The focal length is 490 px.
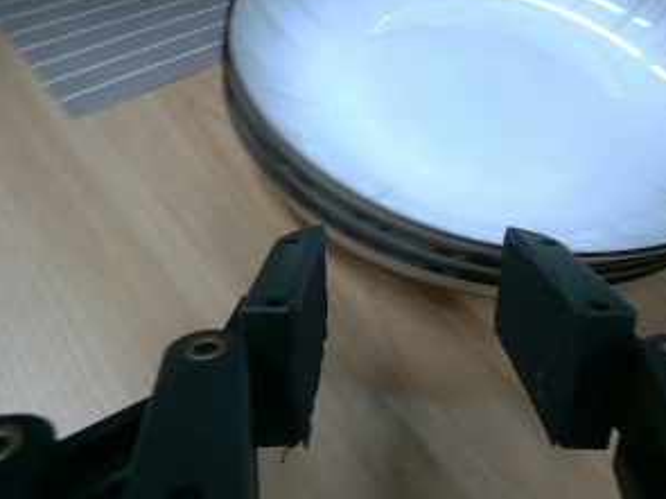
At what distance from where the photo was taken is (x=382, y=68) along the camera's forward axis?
0.201 meters

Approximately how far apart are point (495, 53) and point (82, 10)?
18.9 cm

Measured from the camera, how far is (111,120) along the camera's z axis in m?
0.191

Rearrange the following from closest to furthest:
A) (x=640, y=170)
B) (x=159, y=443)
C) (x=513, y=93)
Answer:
(x=159, y=443), (x=640, y=170), (x=513, y=93)

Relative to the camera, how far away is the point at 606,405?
0.072 meters

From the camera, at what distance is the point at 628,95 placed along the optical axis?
19.0cm

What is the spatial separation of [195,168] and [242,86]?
50 millimetres

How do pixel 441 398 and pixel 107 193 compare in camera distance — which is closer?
pixel 441 398

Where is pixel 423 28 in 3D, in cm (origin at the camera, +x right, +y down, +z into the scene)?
(4.1, -9.9, 21.6)

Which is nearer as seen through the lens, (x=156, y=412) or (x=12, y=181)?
(x=156, y=412)

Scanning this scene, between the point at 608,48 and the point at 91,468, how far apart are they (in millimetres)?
231

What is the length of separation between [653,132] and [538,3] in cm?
8.2

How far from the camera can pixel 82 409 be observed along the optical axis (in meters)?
0.131

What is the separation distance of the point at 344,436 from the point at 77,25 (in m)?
0.210

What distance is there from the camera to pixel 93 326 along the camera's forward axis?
0.144 metres

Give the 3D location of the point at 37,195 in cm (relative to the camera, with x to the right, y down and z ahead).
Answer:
(-9.8, -1.8, 16.9)

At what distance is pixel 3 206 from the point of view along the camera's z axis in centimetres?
16.6

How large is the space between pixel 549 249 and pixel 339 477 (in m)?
0.078

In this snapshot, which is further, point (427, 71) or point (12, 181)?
point (427, 71)

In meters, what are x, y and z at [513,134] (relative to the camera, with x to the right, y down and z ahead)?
(0.071, -0.045, 0.187)

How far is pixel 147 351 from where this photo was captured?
5.54 inches

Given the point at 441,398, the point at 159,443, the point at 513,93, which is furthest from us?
the point at 513,93

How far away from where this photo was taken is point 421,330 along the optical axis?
0.148m
